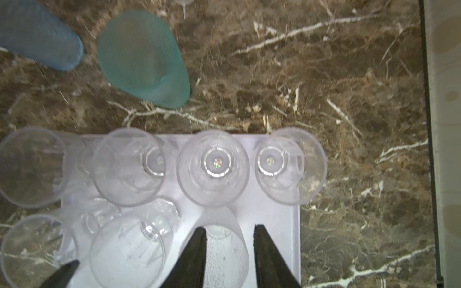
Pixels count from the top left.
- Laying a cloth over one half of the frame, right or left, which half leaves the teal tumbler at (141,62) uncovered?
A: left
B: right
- B
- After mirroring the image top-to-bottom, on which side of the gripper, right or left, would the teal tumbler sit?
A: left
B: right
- A
